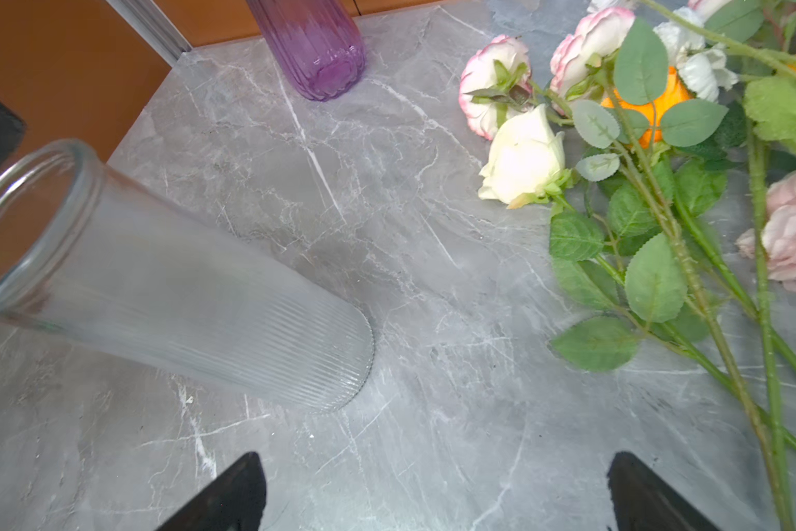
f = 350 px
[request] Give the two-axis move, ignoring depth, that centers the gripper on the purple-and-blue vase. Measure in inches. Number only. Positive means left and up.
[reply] (5.3, 5.2)
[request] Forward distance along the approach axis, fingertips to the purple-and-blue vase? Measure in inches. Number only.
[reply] 15.7
